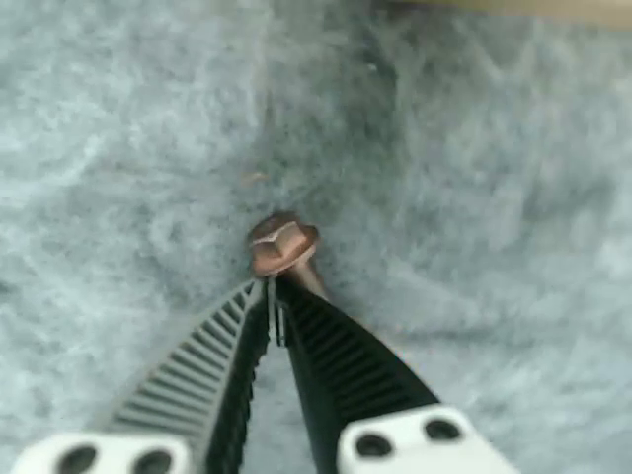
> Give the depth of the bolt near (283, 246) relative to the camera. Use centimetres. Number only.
11.8
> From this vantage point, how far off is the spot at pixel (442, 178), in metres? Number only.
0.132
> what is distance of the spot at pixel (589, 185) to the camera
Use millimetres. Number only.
135
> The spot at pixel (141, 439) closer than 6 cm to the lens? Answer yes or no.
no
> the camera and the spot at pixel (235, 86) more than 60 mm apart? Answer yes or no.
yes
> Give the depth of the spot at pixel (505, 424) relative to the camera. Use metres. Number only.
0.155
